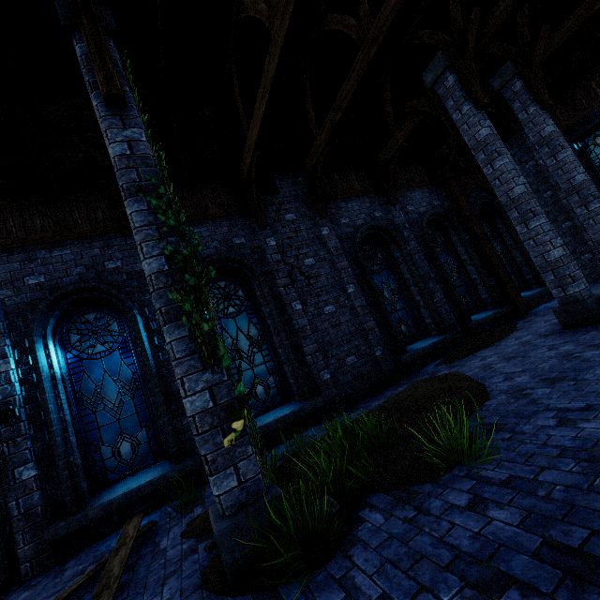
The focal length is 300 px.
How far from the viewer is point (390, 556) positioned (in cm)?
227

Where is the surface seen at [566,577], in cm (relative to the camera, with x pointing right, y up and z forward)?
(145, -151, 163)

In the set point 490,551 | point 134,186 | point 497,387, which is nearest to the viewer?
point 490,551

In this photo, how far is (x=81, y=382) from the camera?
625 cm

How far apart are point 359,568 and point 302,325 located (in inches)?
228

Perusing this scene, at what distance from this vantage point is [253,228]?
838cm

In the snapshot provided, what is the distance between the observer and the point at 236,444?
306 cm

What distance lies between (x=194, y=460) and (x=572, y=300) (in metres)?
8.55

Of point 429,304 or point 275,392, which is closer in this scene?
point 275,392

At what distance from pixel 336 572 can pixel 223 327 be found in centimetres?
591

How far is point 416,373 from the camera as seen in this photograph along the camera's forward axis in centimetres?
852

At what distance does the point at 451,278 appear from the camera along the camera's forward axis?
11.1m

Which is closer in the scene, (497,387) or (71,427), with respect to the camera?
(497,387)

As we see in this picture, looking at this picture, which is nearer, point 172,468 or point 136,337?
point 172,468

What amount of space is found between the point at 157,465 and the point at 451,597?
6.10m

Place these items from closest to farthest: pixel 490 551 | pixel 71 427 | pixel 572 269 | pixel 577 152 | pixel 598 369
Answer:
pixel 490 551 → pixel 598 369 → pixel 71 427 → pixel 572 269 → pixel 577 152

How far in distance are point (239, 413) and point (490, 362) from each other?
233 inches

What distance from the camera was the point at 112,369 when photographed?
6500 millimetres

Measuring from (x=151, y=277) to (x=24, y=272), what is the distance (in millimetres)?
4937

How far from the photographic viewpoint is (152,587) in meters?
3.16

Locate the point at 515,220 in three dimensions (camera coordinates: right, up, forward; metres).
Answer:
(5.05, 1.86, 7.04)

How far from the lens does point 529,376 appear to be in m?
4.80

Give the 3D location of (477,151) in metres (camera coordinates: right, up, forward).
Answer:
(4.35, 3.64, 7.35)
